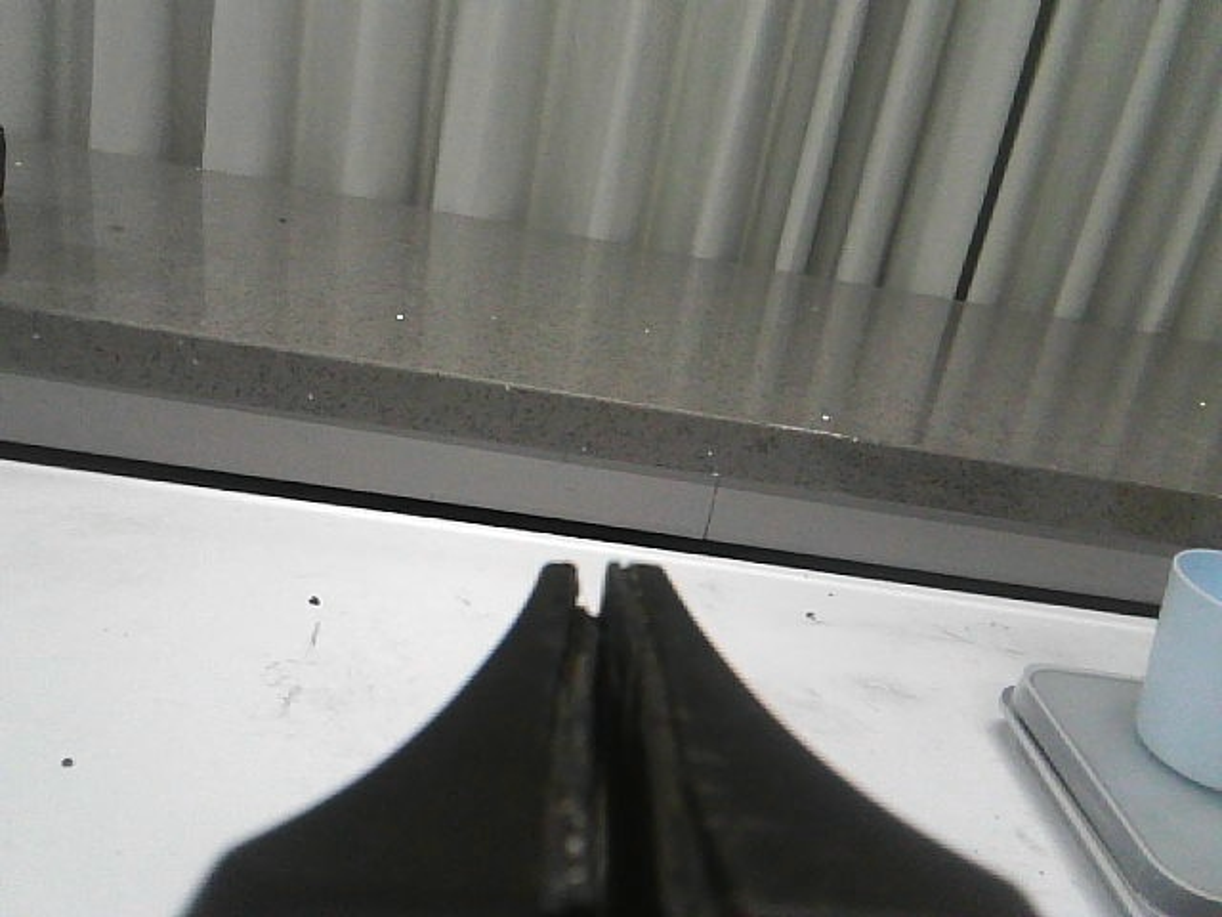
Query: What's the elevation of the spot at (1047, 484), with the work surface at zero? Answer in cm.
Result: 8.5
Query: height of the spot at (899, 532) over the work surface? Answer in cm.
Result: 3.3
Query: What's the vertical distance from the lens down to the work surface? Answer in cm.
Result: 26.9
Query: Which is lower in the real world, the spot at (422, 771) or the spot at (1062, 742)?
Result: spot at (1062, 742)
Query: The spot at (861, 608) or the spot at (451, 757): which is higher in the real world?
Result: spot at (451, 757)
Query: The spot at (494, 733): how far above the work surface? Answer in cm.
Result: 21.8
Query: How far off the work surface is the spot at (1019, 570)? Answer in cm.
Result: 1.8
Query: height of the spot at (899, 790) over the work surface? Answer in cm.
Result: 0.0
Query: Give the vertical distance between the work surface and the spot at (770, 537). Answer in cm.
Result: 1.6
